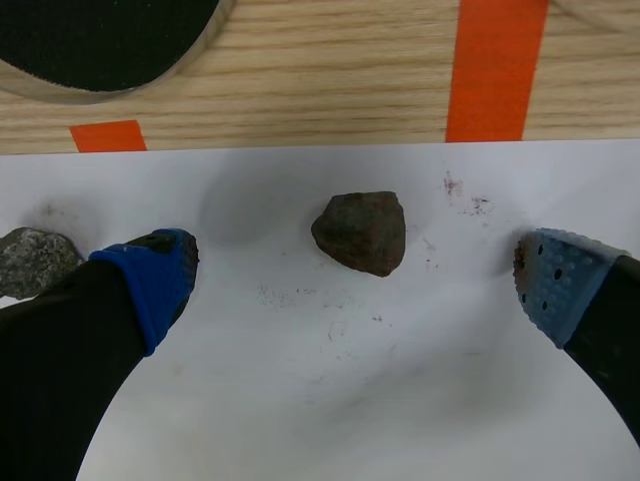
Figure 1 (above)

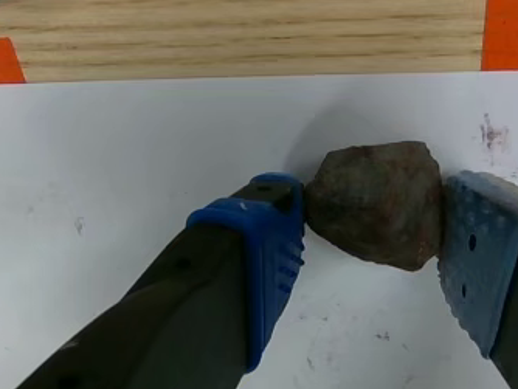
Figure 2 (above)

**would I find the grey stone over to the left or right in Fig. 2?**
Right

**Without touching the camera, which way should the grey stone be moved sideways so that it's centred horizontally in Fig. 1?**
Right

